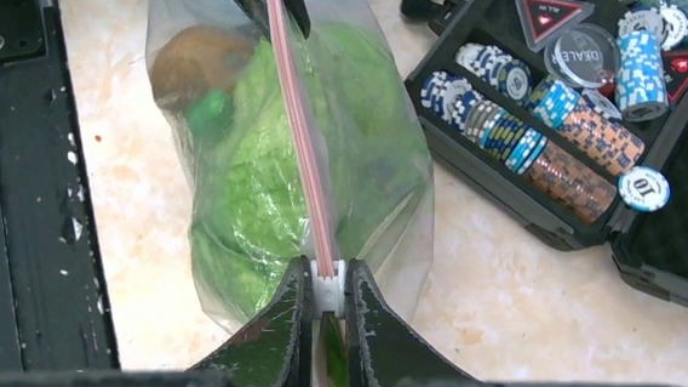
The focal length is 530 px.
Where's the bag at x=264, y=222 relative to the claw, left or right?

left

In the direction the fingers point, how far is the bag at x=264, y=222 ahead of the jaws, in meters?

0.013 m

